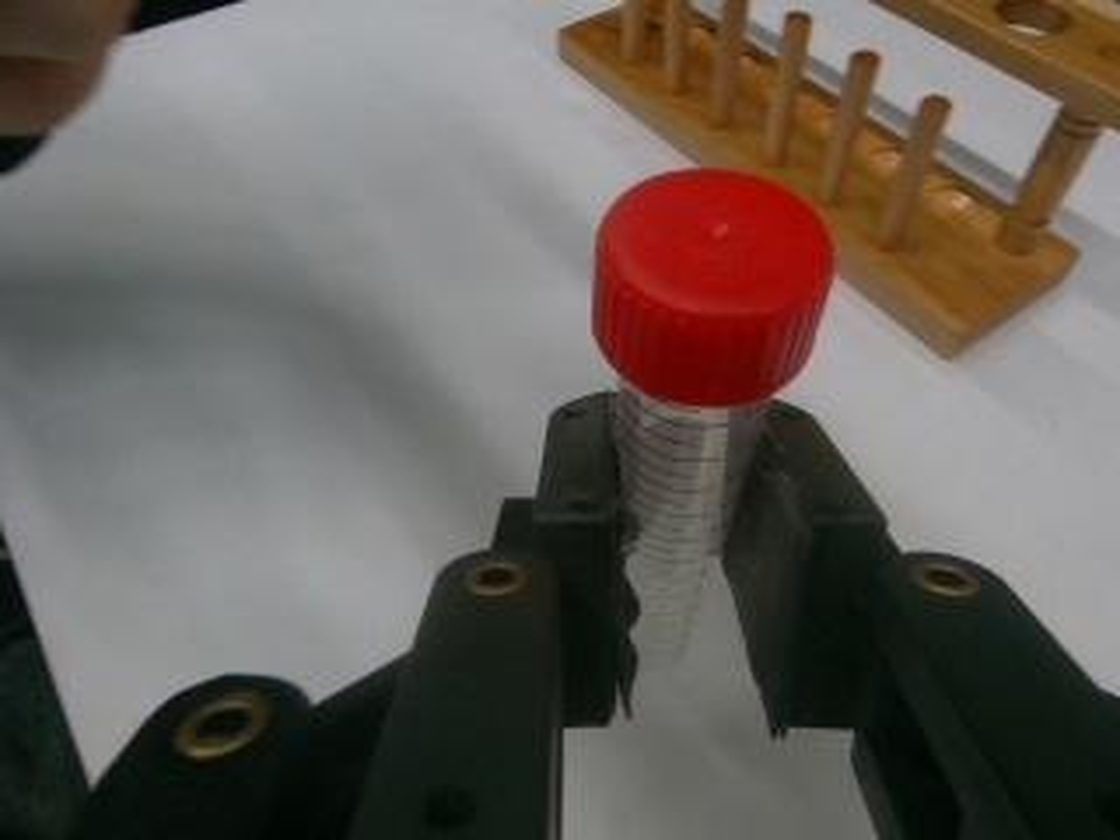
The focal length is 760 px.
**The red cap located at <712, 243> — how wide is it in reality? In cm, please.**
~1.6 cm

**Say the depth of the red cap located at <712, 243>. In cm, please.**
~5.4 cm

